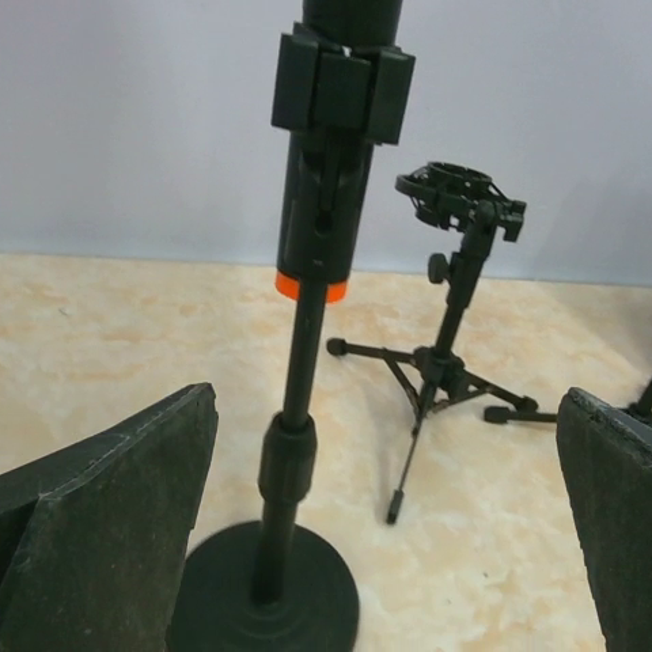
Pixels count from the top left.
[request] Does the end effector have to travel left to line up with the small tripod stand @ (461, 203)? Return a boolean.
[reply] False
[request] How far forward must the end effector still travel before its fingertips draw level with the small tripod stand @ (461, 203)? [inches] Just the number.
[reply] 10.0
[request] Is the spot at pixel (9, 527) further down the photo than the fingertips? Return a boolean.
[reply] True
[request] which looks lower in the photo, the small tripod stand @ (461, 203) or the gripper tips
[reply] The gripper tips
